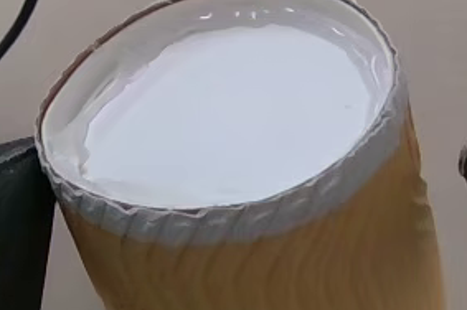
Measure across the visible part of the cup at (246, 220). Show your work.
Real span: about 5.0 cm
Edge pixels: (81, 254), (424, 185)
Span in the image = sqrt((424 - 81)^2 + (254 - 185)^2) = 350 px
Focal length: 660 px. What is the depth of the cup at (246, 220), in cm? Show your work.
Depth = focal length * real span / span in the image = 660 * 5.0 / 350 = 9.4 cm
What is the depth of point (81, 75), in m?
0.11
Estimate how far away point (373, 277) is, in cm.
8.5
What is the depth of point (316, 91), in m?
0.09
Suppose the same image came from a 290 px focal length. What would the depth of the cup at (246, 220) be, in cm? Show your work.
Depth = focal length * real span / span in the image = 290 * 5.0 / 350 = 4.1 cm
